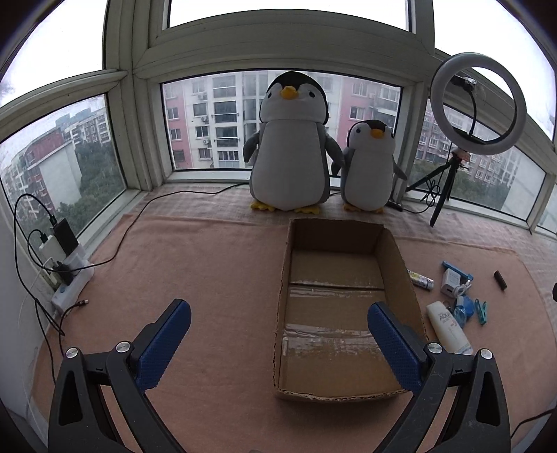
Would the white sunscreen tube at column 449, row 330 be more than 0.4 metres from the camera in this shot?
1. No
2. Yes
1.
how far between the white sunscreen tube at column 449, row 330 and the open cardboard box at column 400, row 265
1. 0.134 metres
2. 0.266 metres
1.
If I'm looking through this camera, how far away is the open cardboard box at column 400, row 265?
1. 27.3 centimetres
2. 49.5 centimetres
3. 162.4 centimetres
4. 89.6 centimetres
1.
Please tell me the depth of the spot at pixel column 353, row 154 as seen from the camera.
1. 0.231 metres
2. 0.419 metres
2.
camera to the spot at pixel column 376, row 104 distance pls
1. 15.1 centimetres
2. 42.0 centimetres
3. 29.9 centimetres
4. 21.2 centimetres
2.
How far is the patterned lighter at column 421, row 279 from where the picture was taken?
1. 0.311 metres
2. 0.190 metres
1.
